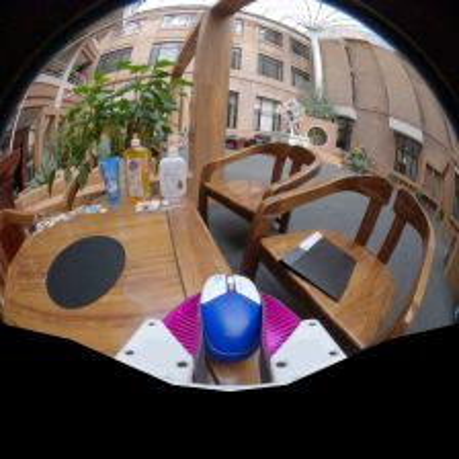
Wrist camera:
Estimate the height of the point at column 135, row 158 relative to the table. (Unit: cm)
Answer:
14.9 cm
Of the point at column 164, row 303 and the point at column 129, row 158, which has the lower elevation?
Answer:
the point at column 164, row 303
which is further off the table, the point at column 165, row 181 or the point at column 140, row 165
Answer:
the point at column 140, row 165
